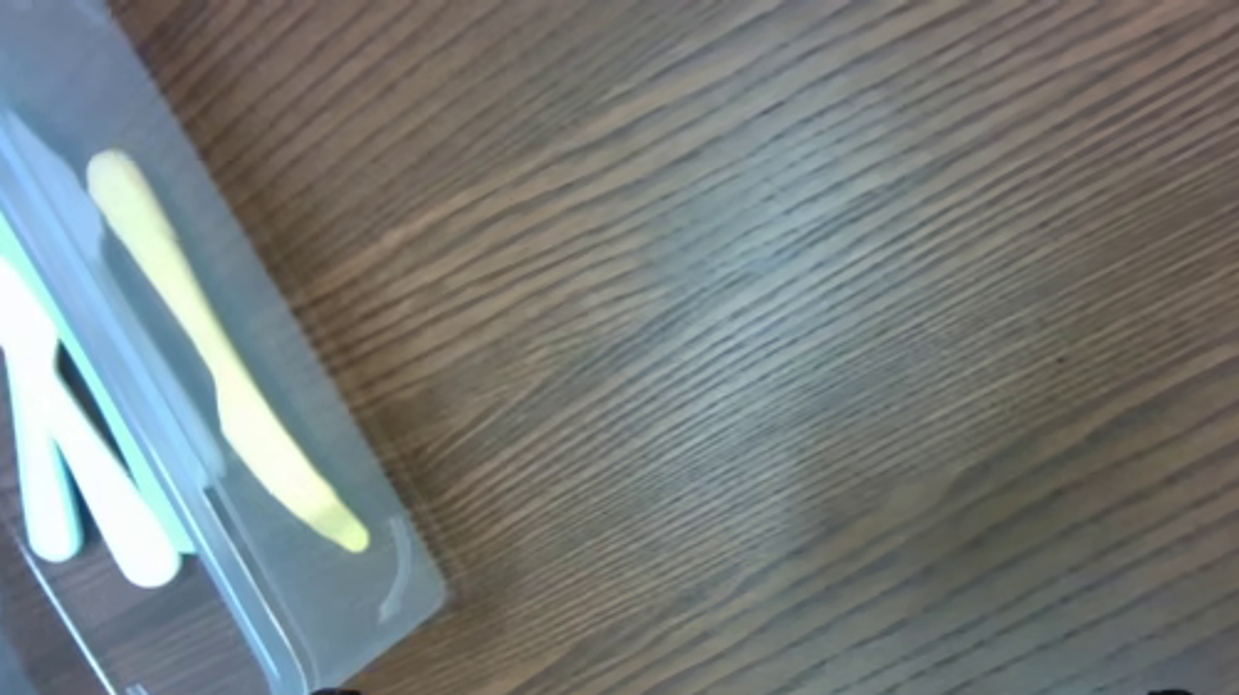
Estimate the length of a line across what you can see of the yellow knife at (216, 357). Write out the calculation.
True size ≈ 17.0 cm
Opposite edges: (93, 161), (329, 538)
Apparent size = sqrt((329 - 93)^2 + (538 - 161)^2) = 445 px
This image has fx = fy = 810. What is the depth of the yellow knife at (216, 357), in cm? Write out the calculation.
Distance = focal length * true size / apparent size = 810 * 17.0 / 445 = 30.9 cm
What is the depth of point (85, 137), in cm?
30.3
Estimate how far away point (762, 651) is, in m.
0.279
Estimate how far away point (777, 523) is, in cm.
27.4
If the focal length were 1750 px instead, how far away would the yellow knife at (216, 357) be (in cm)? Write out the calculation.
Distance = focal length * true size / apparent size = 1750 * 17.0 / 445 = 66.9 cm
